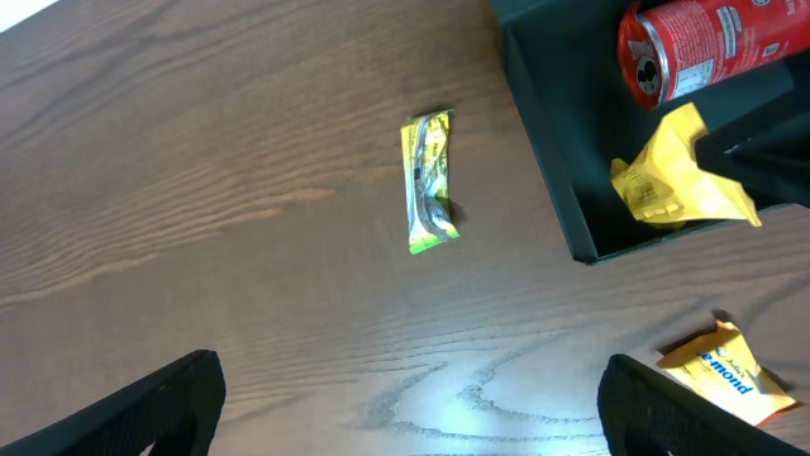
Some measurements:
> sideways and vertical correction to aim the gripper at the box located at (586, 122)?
15.1 cm right, then 0.0 cm up.
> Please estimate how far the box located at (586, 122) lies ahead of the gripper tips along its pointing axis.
28.0 cm.
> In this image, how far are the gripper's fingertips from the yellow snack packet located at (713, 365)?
30.6 cm.
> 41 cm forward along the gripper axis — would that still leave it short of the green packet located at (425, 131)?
No.
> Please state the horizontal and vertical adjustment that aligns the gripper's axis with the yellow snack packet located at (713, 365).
22.2 cm right, then 14.7 cm down.
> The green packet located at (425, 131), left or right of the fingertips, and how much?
1.5 cm right.
